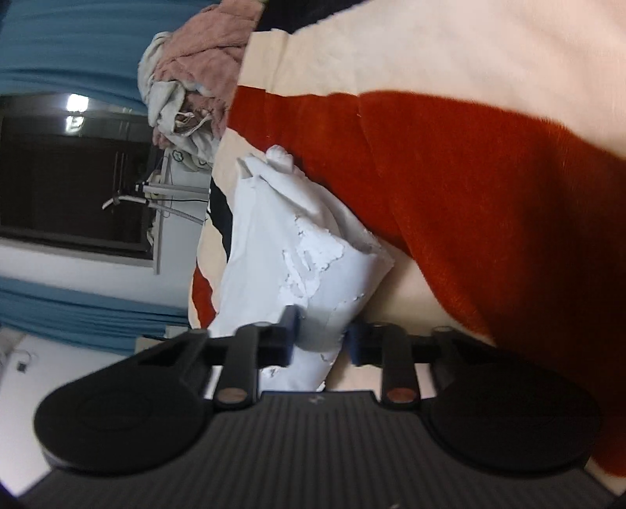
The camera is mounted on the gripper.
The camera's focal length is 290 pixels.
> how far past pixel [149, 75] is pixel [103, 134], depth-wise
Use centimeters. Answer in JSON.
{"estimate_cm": 36.3}
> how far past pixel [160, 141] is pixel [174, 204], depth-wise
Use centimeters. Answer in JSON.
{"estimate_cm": 27.0}
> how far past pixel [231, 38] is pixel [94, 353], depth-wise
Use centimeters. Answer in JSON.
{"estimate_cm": 73.1}
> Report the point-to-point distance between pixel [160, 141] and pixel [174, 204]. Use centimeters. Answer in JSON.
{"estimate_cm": 37.9}
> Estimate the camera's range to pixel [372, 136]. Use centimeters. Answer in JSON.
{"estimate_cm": 15.8}
